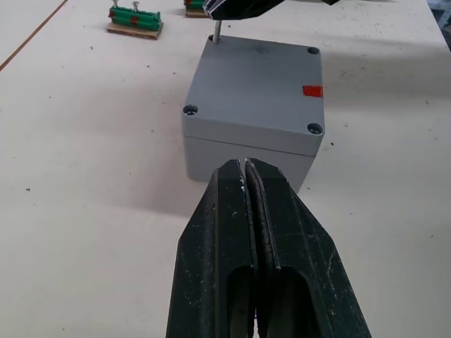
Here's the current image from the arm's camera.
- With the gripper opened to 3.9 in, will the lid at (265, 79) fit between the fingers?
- yes
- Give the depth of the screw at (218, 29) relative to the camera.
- Looks like 7.2 in.
